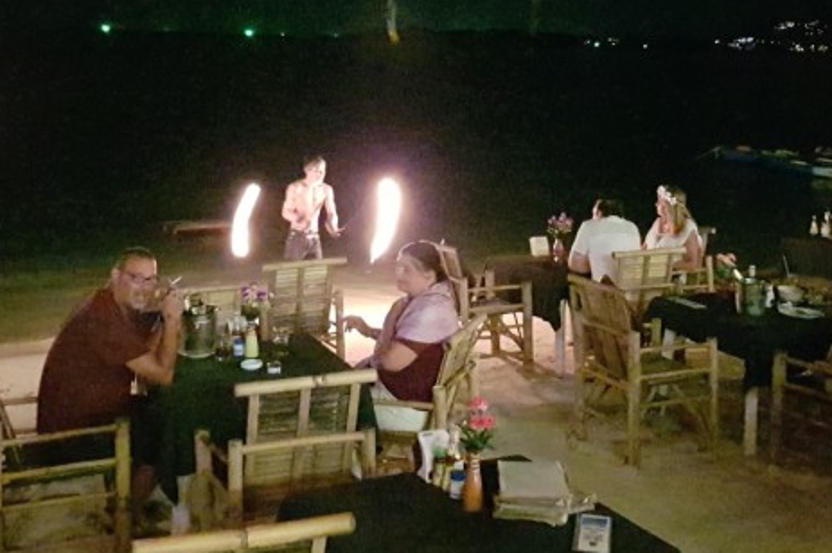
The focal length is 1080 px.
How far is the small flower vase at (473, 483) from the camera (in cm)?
317.3
